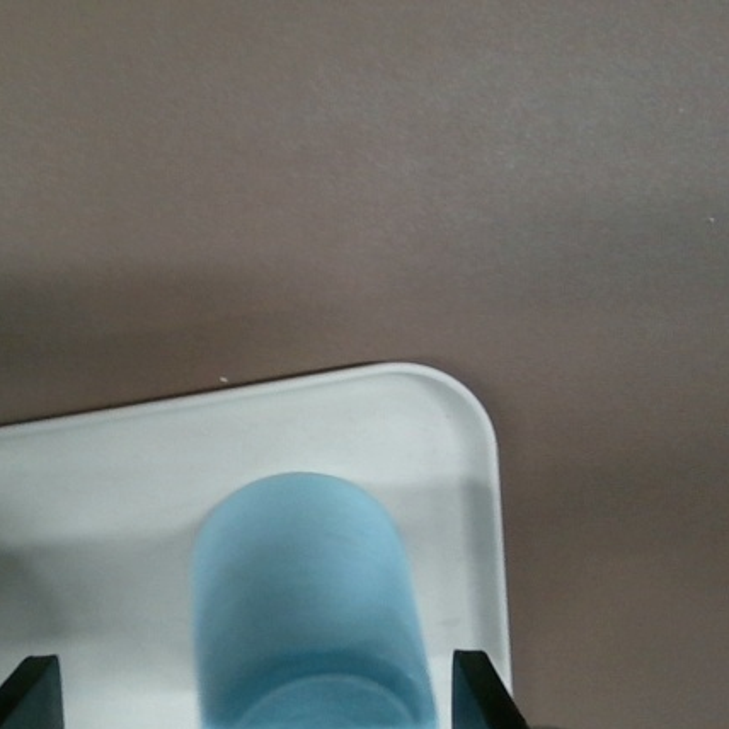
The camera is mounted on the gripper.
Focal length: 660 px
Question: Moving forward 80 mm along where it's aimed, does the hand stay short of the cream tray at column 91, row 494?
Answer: No

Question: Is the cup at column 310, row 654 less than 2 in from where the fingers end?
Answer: Yes

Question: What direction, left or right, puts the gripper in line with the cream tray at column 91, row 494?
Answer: left

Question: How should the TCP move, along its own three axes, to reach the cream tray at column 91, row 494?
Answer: 59 mm left, 31 mm up, 56 mm forward

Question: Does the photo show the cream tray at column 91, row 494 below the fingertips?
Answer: No

